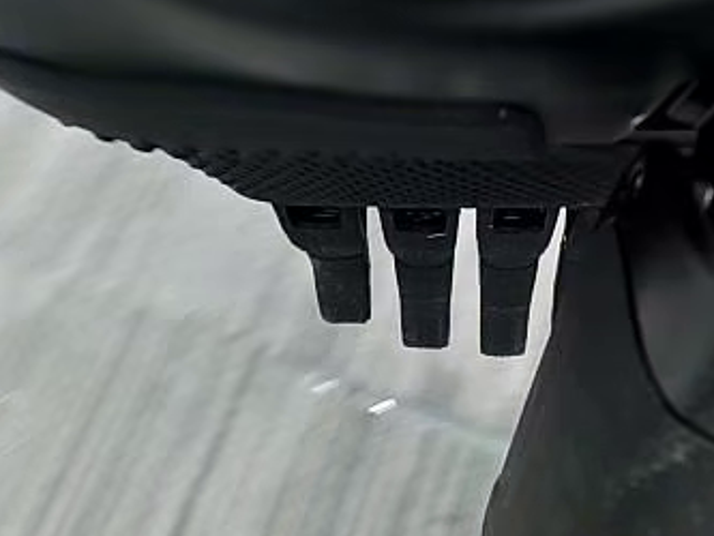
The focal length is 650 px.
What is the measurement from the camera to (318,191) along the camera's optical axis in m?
0.088

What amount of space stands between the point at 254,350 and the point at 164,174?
19.2 cm

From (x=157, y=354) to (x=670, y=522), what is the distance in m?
0.587

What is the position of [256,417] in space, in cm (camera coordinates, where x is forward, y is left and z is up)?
(59.8, 8.8, -13.3)

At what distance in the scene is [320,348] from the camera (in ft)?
2.022

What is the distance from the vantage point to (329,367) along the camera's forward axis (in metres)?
0.610

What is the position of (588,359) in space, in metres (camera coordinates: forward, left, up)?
(0.080, -0.030, -0.012)

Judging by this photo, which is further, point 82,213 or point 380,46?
point 82,213

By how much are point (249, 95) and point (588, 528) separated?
0.068m

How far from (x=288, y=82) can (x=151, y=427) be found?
58.2 centimetres

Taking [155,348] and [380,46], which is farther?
[155,348]

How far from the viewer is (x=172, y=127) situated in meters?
0.073

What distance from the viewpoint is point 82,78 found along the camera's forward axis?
0.226 feet

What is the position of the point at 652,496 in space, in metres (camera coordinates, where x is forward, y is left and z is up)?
(0.073, -0.035, -0.028)

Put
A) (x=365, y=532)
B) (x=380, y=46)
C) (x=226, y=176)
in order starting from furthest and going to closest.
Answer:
(x=365, y=532)
(x=226, y=176)
(x=380, y=46)

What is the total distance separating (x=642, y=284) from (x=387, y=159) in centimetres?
3.2

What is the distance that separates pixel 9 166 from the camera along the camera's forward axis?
67.4cm

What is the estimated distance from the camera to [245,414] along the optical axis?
1.966 feet

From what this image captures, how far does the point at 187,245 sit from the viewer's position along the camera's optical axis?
649 mm

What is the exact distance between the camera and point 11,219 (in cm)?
65.8

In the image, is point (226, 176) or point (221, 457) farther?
point (221, 457)

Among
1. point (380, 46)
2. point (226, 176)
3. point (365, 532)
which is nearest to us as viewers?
point (380, 46)
